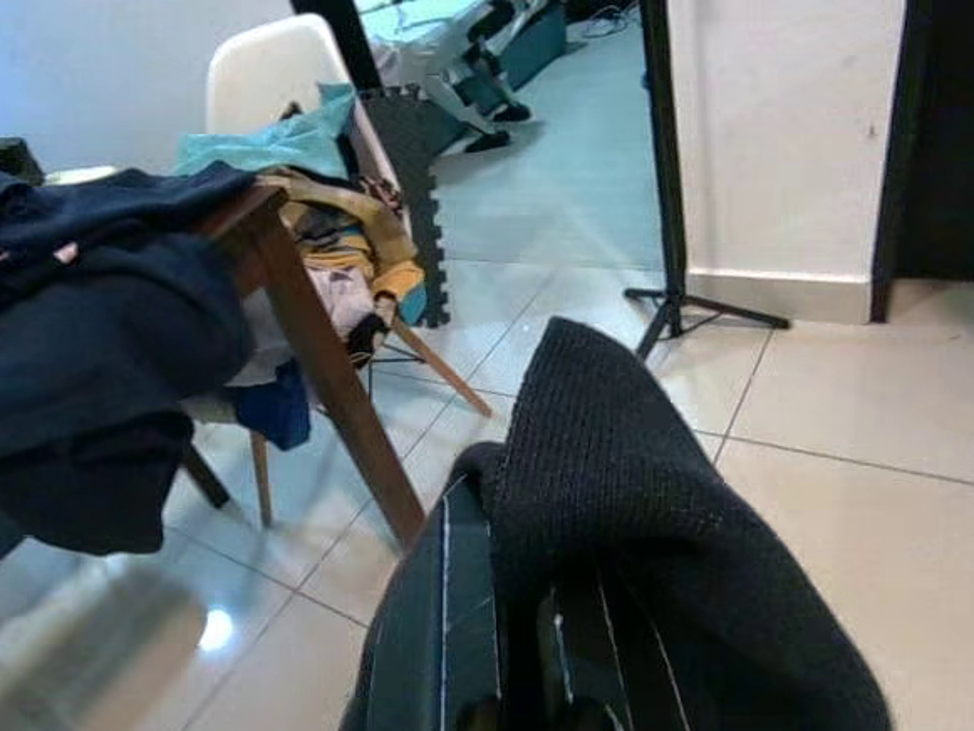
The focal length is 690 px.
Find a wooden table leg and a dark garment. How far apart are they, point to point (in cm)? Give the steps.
Wooden table leg: pixel (297, 305), depth ≈ 72.2 cm
Dark garment: pixel (272, 409), depth ≈ 88.8 cm
Offset across the image ≈ 13.3 cm
Depth offset = 88.8 − 72.2 = 16.6 cm
Straight-line distance = √(offset across the image² + depth offset²) = √(13.3² + 16.6²) = 21.3 cm
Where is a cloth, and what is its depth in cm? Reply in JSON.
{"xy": [300, 141], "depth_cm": 95.2}
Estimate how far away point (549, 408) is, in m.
0.084
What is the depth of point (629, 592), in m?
0.072
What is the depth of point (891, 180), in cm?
105.4
